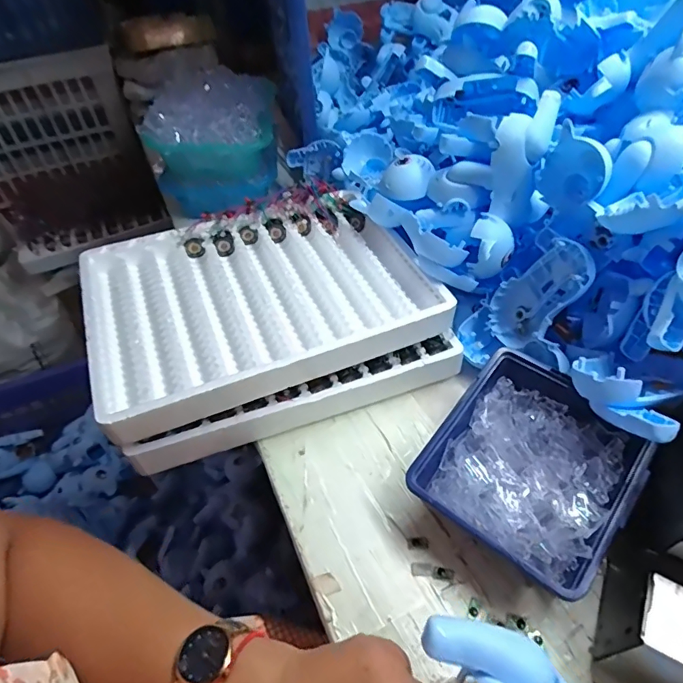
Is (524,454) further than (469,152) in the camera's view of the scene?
No

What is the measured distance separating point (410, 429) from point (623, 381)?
19.5cm

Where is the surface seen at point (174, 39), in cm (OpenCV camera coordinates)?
(-40.2, -72.9, 112.8)

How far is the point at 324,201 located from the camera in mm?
603

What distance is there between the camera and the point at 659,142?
0.386 metres

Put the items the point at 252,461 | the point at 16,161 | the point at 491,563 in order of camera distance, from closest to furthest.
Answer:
the point at 491,563
the point at 252,461
the point at 16,161

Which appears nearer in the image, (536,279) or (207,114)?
(536,279)

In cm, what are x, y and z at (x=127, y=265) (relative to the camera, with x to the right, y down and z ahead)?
(-24.4, -8.6, 53.1)

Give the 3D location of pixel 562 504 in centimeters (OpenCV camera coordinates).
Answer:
(16.8, 12.4, 35.5)

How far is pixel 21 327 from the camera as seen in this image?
1043 millimetres

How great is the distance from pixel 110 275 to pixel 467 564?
47.6cm

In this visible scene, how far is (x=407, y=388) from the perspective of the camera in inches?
19.41

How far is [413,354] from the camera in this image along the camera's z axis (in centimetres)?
49.5

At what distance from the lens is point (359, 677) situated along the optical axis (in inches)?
8.97

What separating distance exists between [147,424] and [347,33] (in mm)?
857

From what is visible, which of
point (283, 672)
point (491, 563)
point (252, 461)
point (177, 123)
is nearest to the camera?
point (283, 672)

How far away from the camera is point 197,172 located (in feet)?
2.359

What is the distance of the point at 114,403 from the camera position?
0.399 metres

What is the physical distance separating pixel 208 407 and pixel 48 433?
814 millimetres

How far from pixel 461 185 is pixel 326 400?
0.260 metres

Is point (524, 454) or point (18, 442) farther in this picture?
point (18, 442)

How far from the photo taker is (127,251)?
53.9 cm

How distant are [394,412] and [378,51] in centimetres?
75.7
